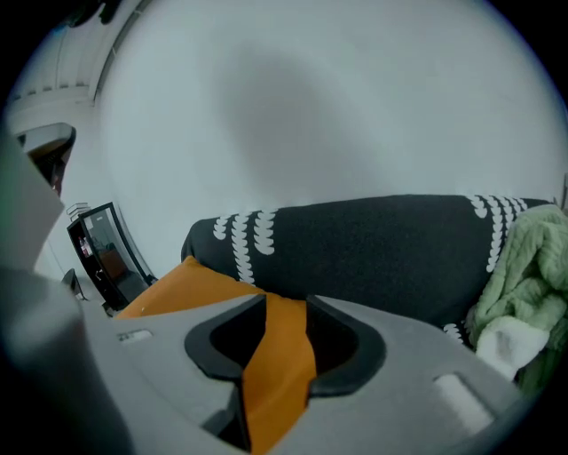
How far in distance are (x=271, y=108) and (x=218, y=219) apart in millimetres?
285

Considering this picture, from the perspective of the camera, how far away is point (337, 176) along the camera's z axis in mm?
244

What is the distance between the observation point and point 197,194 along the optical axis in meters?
0.375

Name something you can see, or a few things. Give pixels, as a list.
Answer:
- cushion (276, 355)

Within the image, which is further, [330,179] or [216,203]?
[216,203]

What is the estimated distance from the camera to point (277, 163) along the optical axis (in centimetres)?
26.9

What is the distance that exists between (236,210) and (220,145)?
17.3 centimetres

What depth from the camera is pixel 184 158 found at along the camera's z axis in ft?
1.095

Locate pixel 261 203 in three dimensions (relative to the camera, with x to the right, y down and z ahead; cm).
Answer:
(-5.7, -5.6, 32.0)

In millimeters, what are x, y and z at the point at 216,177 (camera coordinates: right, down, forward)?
(-183, -134, 328)

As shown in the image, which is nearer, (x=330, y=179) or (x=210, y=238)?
(x=330, y=179)

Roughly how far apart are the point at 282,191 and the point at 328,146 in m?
0.133

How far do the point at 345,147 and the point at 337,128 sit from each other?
0.131ft

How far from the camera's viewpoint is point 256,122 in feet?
0.792

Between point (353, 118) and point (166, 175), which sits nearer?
point (353, 118)

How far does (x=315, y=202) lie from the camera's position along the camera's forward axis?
0.279 metres

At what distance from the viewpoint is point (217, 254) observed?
31.9cm

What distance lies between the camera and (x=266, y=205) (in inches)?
12.52
